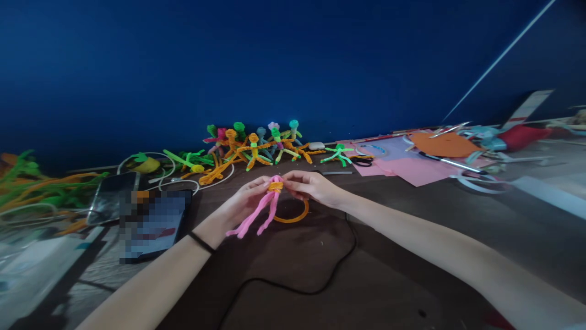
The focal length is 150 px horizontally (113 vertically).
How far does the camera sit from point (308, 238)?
0.252 m

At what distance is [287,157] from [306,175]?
20.3 centimetres

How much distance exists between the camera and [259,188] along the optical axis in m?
0.235

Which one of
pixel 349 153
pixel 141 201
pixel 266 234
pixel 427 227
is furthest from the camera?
pixel 349 153

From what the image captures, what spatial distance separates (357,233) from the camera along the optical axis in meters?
0.255

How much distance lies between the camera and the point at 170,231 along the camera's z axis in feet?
0.860

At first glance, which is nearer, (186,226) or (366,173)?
(186,226)

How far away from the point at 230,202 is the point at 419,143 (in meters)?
0.581

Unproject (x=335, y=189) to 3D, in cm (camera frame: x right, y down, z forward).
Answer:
(7.9, 5.0, 23.8)

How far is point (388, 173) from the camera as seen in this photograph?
1.242 feet

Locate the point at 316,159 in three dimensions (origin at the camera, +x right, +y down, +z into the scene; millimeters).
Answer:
(87, -29, 445)

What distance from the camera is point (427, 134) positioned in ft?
1.585

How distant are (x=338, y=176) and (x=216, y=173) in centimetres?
31.6

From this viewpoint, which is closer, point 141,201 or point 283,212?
point 283,212

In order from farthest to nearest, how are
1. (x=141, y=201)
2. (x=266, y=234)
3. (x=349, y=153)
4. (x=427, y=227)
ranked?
(x=349, y=153) > (x=141, y=201) > (x=266, y=234) > (x=427, y=227)

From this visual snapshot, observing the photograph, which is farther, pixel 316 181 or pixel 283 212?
pixel 283 212

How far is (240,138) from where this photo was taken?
0.427 m

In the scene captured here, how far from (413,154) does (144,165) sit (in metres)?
0.758

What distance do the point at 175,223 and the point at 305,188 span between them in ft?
0.854

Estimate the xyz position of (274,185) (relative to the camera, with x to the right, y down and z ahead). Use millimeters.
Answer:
(-21, 40, 234)

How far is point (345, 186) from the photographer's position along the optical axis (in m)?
0.354

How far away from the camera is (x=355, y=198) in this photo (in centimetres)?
22.9

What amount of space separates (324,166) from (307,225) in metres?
0.216
